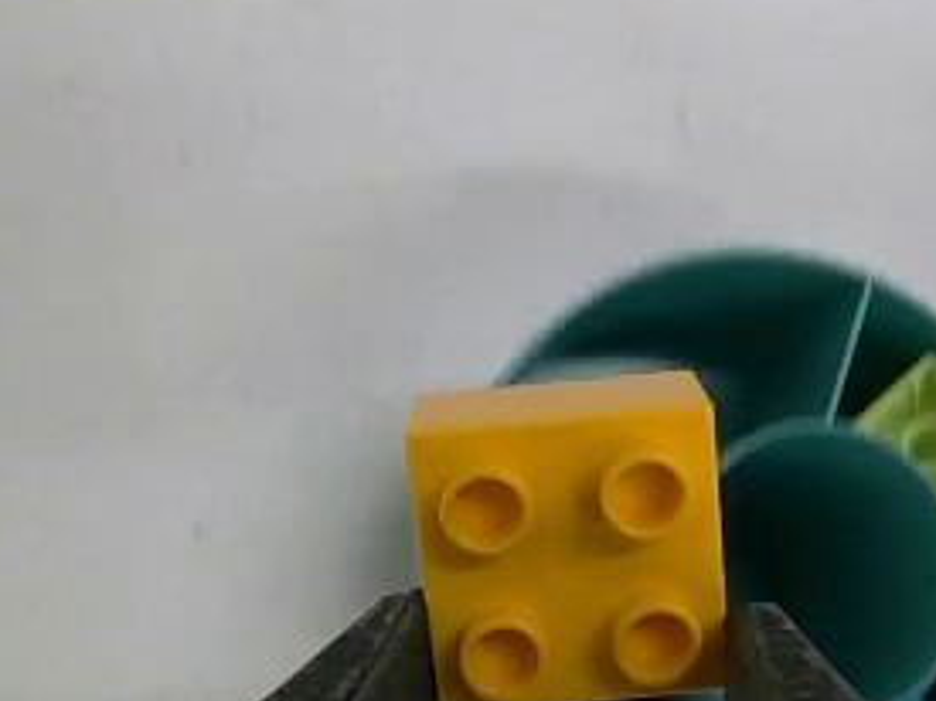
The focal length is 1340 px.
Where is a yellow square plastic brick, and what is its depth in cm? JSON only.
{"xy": [570, 535], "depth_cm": 13.8}
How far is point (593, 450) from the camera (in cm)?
13.6
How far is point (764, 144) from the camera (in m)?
0.407
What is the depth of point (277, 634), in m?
0.349
